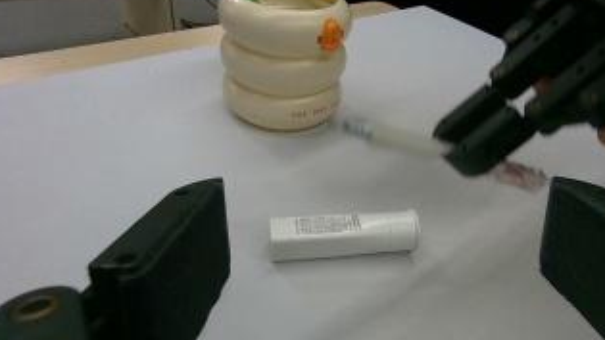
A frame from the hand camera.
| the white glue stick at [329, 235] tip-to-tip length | 85 millimetres |
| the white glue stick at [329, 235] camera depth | 239 millimetres |
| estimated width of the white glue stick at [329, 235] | 24 millimetres |
